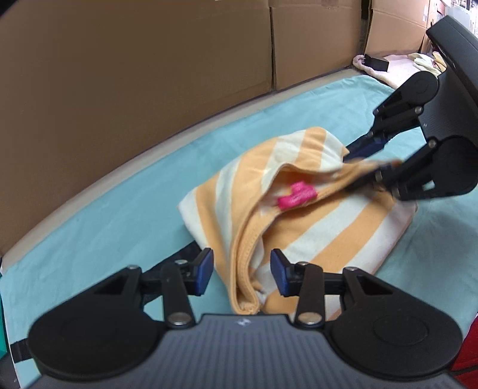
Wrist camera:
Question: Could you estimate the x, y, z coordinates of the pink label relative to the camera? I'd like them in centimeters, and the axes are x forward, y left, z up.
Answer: (18.7, -4.2, 0.3)

